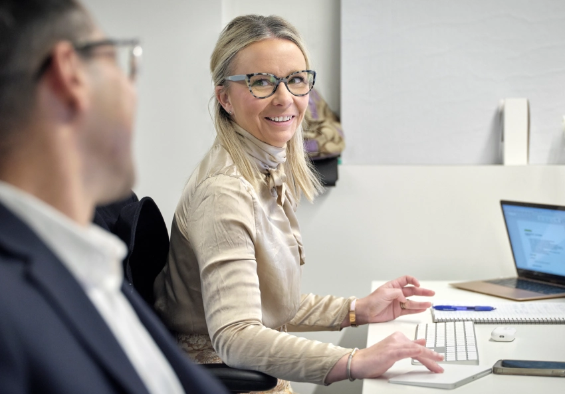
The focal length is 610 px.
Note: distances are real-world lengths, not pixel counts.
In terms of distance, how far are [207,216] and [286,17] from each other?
1547mm

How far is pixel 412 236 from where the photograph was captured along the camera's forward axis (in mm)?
2488

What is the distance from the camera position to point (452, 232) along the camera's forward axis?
247 cm

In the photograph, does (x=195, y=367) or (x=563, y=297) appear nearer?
(x=195, y=367)

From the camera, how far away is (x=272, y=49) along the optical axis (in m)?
1.54

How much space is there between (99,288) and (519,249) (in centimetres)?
188

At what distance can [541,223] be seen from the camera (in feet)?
6.65

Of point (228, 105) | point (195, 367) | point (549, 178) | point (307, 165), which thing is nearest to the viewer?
point (195, 367)

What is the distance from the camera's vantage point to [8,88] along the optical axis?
50 cm

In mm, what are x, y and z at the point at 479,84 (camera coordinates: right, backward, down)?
(801, -2488, -459)

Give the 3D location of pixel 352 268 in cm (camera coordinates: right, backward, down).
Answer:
(29, -253, 29)

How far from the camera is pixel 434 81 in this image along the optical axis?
2508mm

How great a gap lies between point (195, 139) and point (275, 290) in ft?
4.10

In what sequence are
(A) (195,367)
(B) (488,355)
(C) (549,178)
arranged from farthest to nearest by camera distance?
(C) (549,178), (B) (488,355), (A) (195,367)

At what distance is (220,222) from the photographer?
132 cm

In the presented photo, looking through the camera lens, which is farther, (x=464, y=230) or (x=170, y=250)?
(x=464, y=230)

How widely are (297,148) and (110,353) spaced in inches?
52.7

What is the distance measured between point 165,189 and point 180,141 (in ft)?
0.69

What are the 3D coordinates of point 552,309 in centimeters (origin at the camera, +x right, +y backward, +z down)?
(74, -168, 31)

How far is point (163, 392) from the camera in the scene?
0.58 m

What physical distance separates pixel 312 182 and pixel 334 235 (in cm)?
67

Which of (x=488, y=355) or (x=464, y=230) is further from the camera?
(x=464, y=230)

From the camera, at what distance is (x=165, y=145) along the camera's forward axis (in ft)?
8.44
